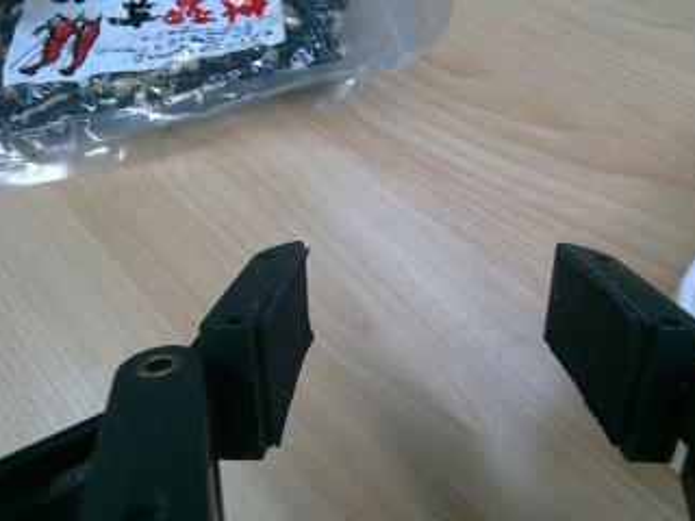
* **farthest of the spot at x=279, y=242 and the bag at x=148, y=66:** the bag at x=148, y=66
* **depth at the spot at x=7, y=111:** 20.3 cm
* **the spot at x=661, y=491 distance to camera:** 11.9 cm
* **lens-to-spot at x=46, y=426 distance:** 14.3 cm
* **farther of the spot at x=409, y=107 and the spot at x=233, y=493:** the spot at x=409, y=107
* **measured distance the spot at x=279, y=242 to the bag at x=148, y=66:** 10.0 cm
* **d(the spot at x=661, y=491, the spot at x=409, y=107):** 16.5 cm
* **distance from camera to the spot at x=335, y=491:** 12.7 cm
